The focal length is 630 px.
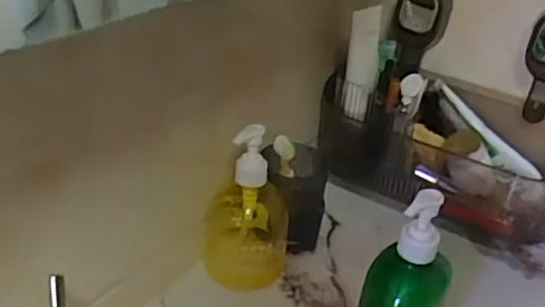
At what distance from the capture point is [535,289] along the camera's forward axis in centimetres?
68.3

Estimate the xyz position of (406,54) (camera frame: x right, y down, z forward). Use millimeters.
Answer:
(170, -126, 794)

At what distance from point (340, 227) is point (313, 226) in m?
0.086

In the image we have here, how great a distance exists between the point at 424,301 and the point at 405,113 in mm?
290

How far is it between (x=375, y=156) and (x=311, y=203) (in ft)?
0.437

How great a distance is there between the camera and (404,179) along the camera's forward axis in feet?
2.422

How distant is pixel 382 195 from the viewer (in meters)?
0.778

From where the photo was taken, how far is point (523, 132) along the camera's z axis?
2.443ft

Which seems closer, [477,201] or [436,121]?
[477,201]

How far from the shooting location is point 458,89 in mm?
781

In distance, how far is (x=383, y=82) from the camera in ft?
2.359

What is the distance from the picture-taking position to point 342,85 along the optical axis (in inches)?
29.26

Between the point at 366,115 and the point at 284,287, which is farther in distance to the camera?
the point at 366,115

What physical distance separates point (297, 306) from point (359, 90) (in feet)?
0.867

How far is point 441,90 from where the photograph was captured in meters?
0.761

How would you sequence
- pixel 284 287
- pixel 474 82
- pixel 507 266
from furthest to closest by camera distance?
pixel 474 82, pixel 507 266, pixel 284 287

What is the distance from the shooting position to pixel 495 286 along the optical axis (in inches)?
26.90

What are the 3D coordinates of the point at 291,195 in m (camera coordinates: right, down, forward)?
(0.020, 0.045, 0.658)

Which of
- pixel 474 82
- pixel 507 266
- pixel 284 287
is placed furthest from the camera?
pixel 474 82

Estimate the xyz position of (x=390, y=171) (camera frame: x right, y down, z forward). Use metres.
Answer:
(0.141, 0.021, 0.745)

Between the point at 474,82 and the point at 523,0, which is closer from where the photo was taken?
the point at 523,0

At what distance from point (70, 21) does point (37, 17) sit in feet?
0.232

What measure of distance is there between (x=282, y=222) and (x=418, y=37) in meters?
0.299
